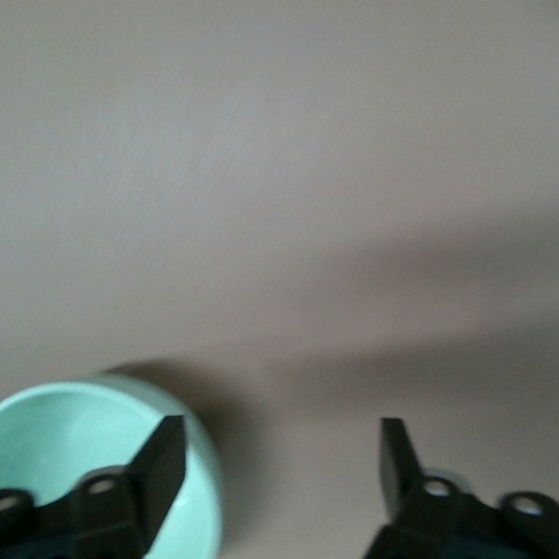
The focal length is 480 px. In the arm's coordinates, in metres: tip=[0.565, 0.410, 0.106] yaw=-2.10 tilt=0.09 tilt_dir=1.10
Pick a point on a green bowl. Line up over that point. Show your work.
Green bowl: at (51, 433)
Going straight down, the gripper lands at: (313, 349)
Gap right in the image ≈ -0.149 m
Gap up in the image ≈ -0.046 m
Image right, in the arm's axes = (cos(yaw), sin(yaw)) = (cos(-2.10), sin(-2.10)) = (-0.505, -0.863)
Image up, in the arm's axes = (-sin(yaw), cos(yaw)) = (0.863, -0.505)
Move = gap right × image right + gap up × image up = -0.149 × (-0.505, -0.863) + (-0.046) × (0.863, -0.505) = (0.036, 0.152) m
Target = tip + move = (0.565, 0.410) + (0.036, 0.152) = (0.601, 0.562) m
Distance to move = √(0.036² + 0.152²) = 0.156 m
Lined up before the move (within 0.02 m)? 0.156 ≥ 0.02, so no
